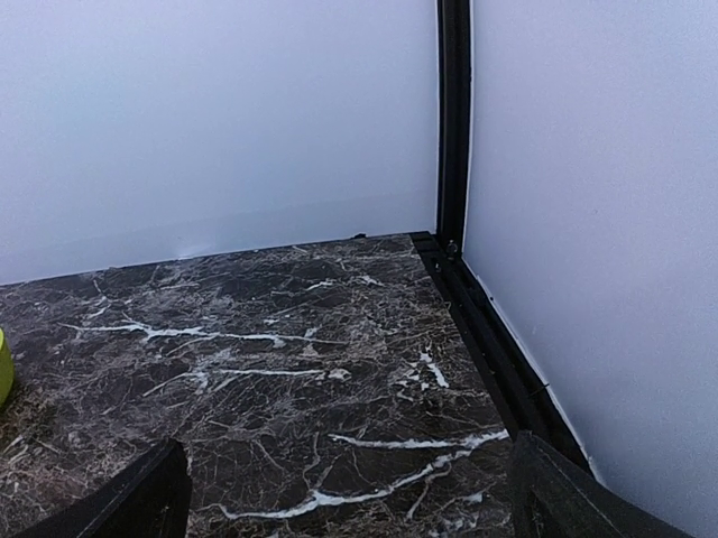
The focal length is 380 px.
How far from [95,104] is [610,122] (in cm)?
52.3

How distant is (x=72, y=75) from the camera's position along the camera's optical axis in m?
0.349

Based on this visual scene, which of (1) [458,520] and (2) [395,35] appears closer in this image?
(1) [458,520]

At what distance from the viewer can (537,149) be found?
0.940 feet

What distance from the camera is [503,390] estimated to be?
0.918 ft

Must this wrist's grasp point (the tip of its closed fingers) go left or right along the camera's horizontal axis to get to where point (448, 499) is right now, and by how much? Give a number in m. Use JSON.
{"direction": "right", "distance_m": 0.057}

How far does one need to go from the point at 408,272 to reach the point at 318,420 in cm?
20.0

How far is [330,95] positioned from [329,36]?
0.071 m

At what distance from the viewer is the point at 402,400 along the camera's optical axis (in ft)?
0.845

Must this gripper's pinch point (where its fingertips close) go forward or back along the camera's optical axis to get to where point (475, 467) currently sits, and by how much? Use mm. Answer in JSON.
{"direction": "forward", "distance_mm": 111}

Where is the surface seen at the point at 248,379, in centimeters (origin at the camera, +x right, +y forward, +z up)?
(-7.8, 28.3, -8.5)

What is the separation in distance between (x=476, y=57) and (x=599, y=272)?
0.278 m

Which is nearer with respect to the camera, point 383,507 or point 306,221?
point 383,507

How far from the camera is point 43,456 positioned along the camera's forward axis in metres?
0.206

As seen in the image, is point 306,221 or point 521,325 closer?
point 521,325

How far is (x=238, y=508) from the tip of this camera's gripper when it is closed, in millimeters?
147

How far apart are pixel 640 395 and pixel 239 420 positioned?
0.876 feet

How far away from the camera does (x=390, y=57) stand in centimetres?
39.7

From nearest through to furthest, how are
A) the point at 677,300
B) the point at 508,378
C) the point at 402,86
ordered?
the point at 677,300
the point at 508,378
the point at 402,86

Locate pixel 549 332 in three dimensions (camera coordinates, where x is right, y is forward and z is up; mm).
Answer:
(173, 299, -54)

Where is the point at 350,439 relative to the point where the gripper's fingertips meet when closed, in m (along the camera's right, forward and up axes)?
(0.001, 0.138, -0.058)

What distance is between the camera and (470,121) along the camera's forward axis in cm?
41.4

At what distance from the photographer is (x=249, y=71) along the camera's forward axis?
0.388m

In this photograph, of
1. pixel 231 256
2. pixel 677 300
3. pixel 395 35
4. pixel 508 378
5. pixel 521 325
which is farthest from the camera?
pixel 231 256

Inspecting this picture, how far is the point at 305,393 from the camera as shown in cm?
26.9

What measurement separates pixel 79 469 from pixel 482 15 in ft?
1.779

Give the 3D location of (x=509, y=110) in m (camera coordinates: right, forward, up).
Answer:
(0.152, 0.321, 0.151)
